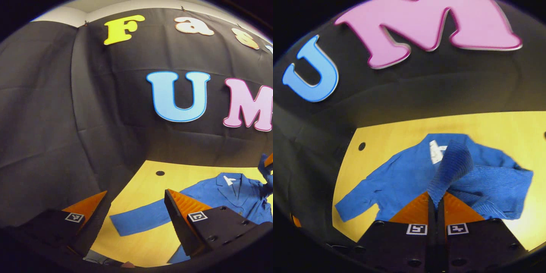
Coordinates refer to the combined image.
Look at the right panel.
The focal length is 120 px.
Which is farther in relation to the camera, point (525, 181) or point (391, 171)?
point (391, 171)

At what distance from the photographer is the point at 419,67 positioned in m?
0.27

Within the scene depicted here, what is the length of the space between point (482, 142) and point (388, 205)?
16.58 inches

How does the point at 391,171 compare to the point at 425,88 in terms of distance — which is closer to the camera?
the point at 425,88

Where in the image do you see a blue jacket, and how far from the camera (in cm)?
(412, 178), 39.0 cm

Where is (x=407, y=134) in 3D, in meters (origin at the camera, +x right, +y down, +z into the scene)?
(-0.011, -0.012, 0.530)

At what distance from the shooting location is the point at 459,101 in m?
0.38

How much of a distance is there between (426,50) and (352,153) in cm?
66.9

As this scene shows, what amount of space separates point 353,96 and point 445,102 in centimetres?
34.7

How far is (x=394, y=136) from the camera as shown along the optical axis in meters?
0.56

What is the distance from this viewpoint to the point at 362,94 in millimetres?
402

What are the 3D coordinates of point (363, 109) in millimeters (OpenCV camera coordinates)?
(-204, -135, 493)

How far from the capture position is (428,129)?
49.2 cm

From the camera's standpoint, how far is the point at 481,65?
21.3 cm

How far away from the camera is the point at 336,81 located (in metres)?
0.33

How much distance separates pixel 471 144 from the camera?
351 mm

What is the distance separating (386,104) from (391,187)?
1.163 ft

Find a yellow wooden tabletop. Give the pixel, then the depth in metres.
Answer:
(525, 151), 0.252 metres
